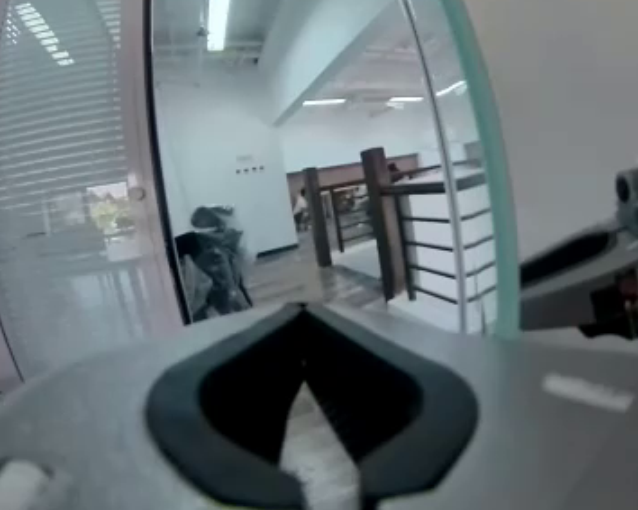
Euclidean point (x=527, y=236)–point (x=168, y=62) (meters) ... 4.58
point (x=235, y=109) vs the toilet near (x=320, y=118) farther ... not in view
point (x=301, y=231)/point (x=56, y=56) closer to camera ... point (x=56, y=56)
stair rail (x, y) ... (x=406, y=238)
